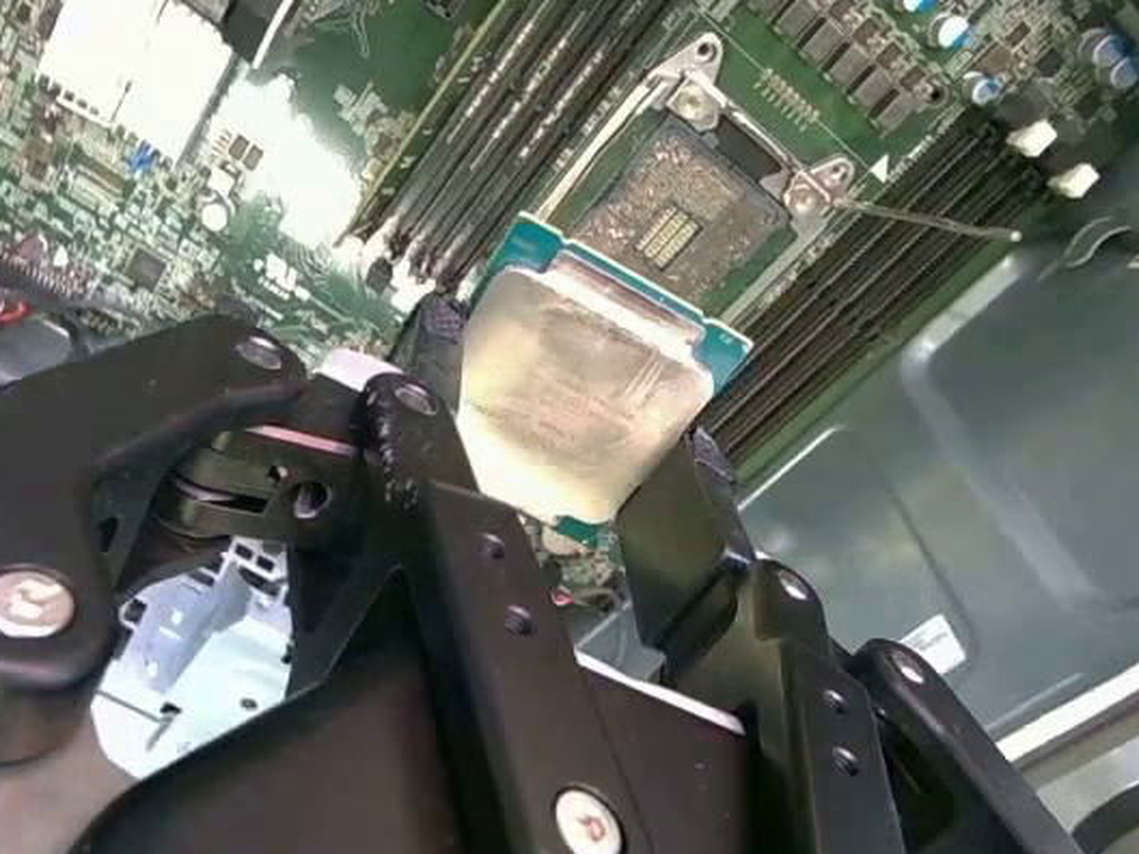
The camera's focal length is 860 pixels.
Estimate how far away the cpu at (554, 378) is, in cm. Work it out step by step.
Actual size ~ 4.1 cm
Edge pixels: (463, 326), (671, 445)
Size in pixels = sqrt((671 - 463)**2 + (445 - 326)**2) = 240 px
Depth = focal length * actual size / size in pixels = 860 * 4.1 / 240 = 14.7 cm
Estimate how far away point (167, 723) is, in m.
0.295
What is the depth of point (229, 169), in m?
0.266
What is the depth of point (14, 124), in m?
0.260
